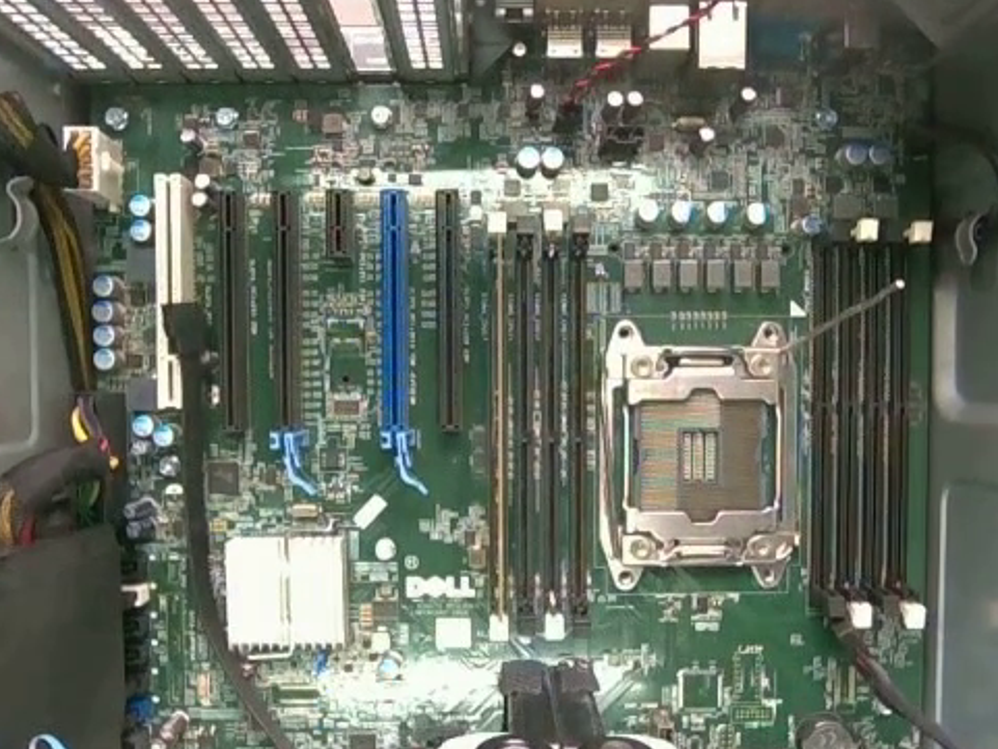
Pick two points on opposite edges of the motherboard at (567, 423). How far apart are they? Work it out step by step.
Real size ≈ 30.7 cm
Opposite edges: (130, 441), (924, 409)
Apparent size = √((924 - 130)² + (441 - 409)²) = 795 px
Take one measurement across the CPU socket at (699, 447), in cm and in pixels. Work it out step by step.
Real size ≈ 8.3 cm
Opposite edges: (699, 347), (699, 565)
Apparent size = 565 - 347 = 218 px
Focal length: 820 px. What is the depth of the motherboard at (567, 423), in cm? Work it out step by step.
Depth = focal length × real size / apparent size = 820 × 30.7 / 795 = 31.7 cm
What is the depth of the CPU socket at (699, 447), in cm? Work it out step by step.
Depth = focal length × real size / apparent size = 820 × 8.3 / 218 = 31.2 cm
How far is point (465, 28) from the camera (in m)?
0.281
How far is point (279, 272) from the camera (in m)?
0.304
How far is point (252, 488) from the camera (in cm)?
31.5
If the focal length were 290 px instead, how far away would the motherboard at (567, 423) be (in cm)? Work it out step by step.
Depth = focal length × real size / apparent size = 290 × 30.7 / 795 = 11.2 cm
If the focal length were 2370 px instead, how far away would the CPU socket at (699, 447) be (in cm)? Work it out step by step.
Depth = focal length × real size / apparent size = 2370 × 8.3 / 218 = 90.2 cm
